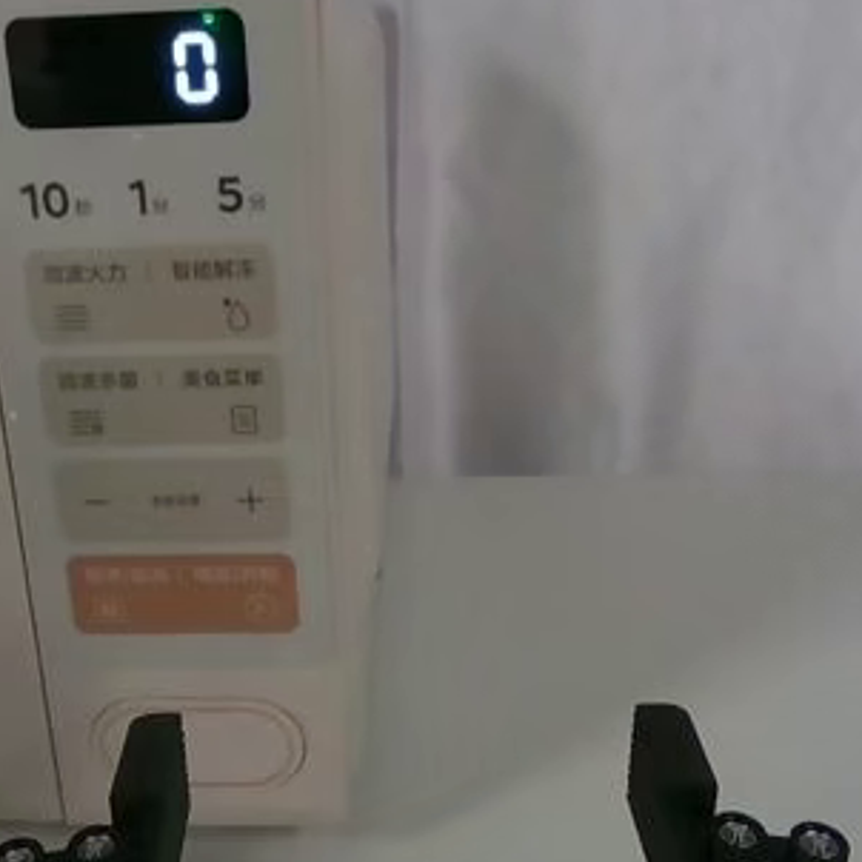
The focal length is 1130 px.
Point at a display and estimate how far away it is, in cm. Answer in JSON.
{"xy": [158, 64], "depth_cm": 24.4}
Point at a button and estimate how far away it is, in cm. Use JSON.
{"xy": [246, 746], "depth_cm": 30.6}
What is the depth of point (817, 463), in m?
0.632
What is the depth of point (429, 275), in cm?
61.0
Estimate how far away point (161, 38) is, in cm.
24.2
